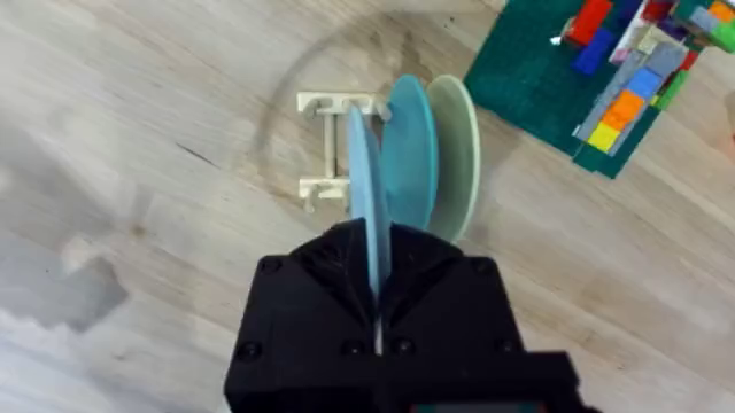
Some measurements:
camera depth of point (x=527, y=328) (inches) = 16
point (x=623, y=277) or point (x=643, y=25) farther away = point (x=623, y=277)
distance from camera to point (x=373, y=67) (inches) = 13
